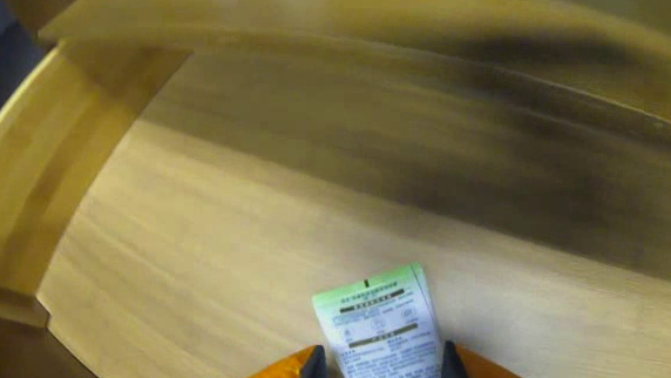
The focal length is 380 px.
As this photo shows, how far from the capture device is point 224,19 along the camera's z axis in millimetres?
122

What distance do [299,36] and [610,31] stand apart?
0.097 metres

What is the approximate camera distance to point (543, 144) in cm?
20.0

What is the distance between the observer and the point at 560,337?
14.6 cm

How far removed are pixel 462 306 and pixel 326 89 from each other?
0.179 m

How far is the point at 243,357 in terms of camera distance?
6.90 inches

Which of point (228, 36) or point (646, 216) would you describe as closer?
point (228, 36)

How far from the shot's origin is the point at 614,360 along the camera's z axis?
13.1 cm

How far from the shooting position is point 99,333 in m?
0.198

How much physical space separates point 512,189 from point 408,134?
7.1 centimetres

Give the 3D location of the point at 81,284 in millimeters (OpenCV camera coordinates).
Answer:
(-182, 73, 219)

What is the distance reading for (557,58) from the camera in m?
0.084

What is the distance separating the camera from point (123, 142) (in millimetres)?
273

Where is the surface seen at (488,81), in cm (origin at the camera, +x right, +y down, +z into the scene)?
(3.8, -3.2, 8.9)

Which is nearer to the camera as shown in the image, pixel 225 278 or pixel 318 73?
pixel 225 278

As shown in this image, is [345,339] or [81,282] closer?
[345,339]

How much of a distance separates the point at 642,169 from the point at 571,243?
0.079m
